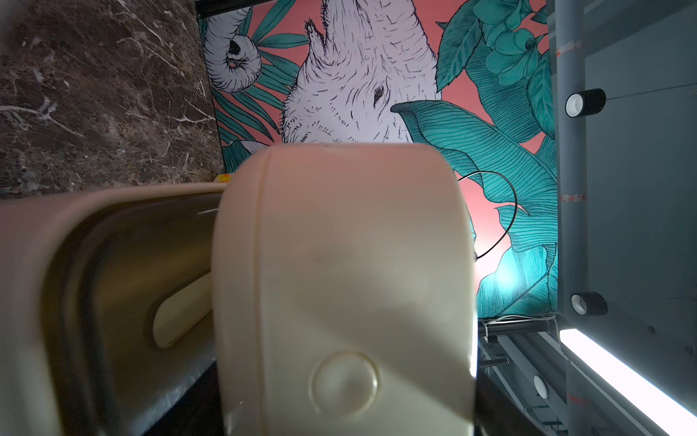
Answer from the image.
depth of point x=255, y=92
Looks like 75.1 cm.
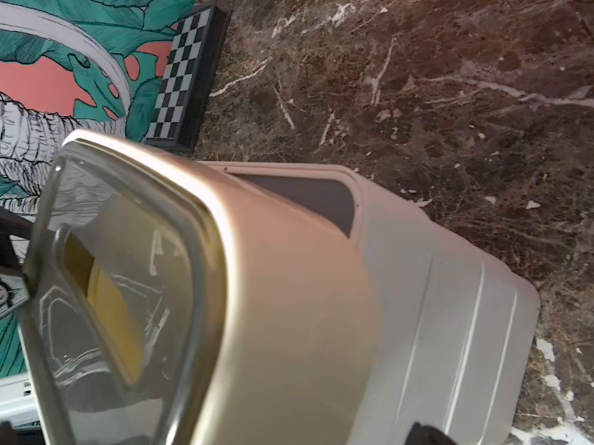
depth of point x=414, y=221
Looks like 18.9 cm.
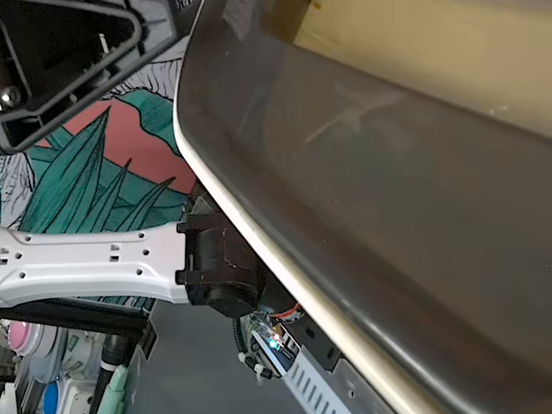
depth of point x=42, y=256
Looks like 46.3 cm.
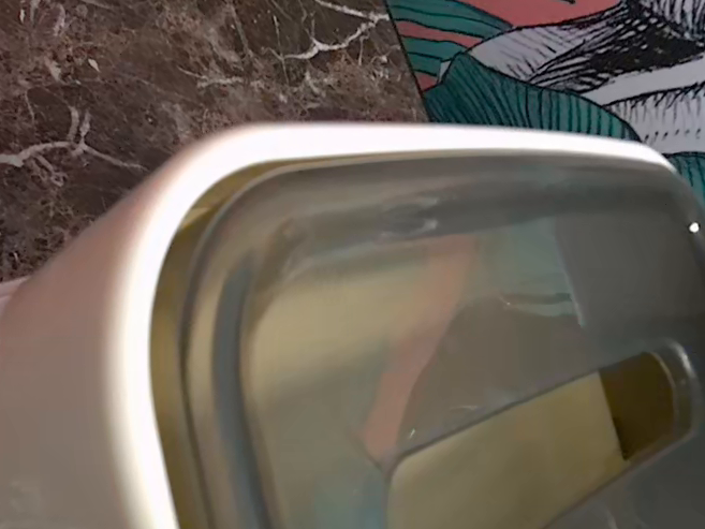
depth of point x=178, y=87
Looks like 52.1 cm.
